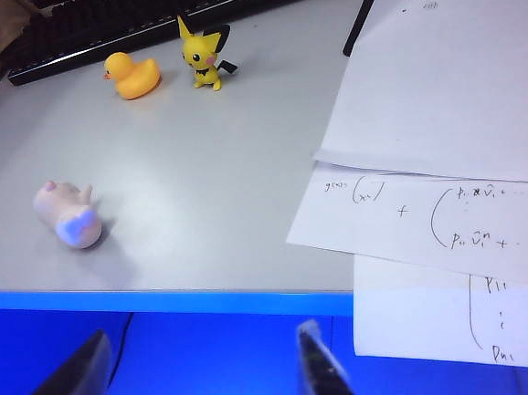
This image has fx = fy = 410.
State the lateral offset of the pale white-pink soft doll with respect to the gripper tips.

Left: 11.1 cm.

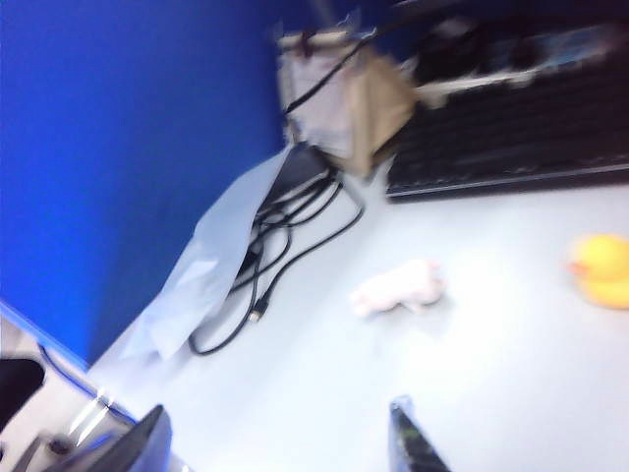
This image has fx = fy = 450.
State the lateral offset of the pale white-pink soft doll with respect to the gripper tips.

Right: 7.5 cm.

